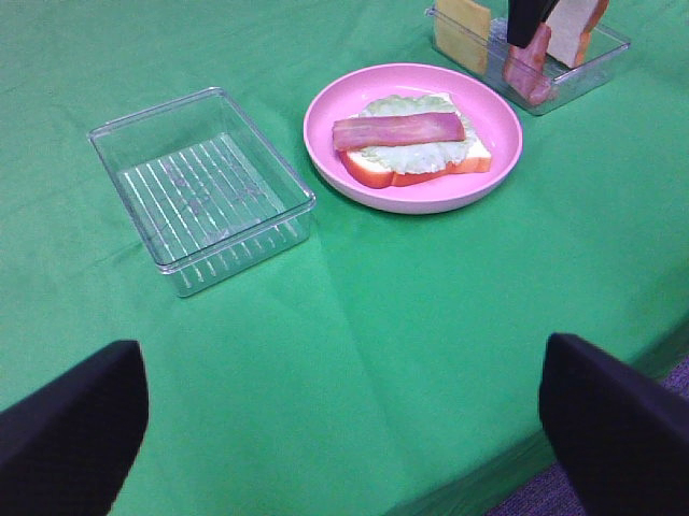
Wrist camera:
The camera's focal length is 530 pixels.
Query: Which side would I find the bacon strip at (355, 133) on relative to my fingers, left or right?
Result: right
Query: Robot, how far forward along the gripper's pointing direction is the bacon strip at (355, 133) from your fingertips? Answer in cm. Just the number.
Result: 40.7
